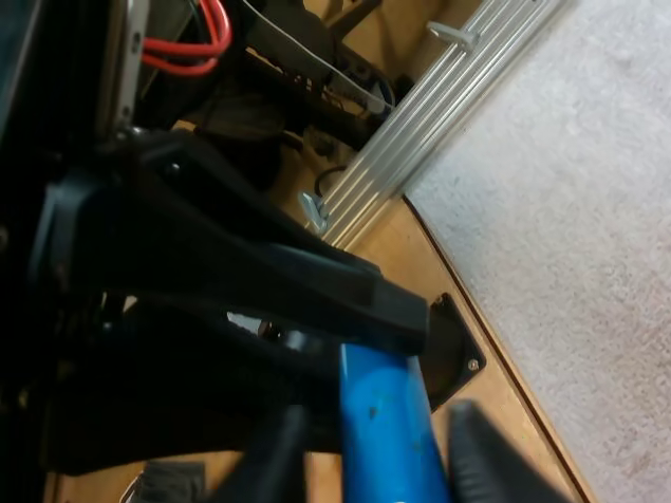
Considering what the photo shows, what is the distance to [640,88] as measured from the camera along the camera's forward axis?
18.24 inches

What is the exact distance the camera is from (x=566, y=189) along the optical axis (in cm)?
48.2

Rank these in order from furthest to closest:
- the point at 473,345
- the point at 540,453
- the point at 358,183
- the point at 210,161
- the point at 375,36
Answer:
1. the point at 375,36
2. the point at 358,183
3. the point at 473,345
4. the point at 540,453
5. the point at 210,161

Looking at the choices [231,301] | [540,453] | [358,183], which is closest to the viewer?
[231,301]

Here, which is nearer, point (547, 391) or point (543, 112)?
point (547, 391)

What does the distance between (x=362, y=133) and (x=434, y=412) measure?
48.89 inches

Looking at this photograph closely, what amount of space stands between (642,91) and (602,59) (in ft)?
0.17

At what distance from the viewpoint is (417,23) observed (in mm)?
1832

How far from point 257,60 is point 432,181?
1.07m

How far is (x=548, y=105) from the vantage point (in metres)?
0.52

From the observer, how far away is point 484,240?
52.8cm

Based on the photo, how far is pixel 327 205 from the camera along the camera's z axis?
69.7 cm

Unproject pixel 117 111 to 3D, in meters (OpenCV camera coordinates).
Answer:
(-0.045, -0.029, 0.135)

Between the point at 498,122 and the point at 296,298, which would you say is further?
the point at 498,122

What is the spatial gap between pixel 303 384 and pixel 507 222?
398 mm

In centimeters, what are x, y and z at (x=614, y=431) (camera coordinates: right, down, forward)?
(17.1, 11.1, 39.4)

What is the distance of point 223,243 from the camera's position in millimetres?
124

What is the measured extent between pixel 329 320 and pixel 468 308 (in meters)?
0.40

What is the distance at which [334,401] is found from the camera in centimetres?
14.8

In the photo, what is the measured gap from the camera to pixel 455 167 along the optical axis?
22.95 inches

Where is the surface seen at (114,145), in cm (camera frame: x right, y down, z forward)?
(-4.4, -2.1, 12.9)

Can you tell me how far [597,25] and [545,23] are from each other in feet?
0.17
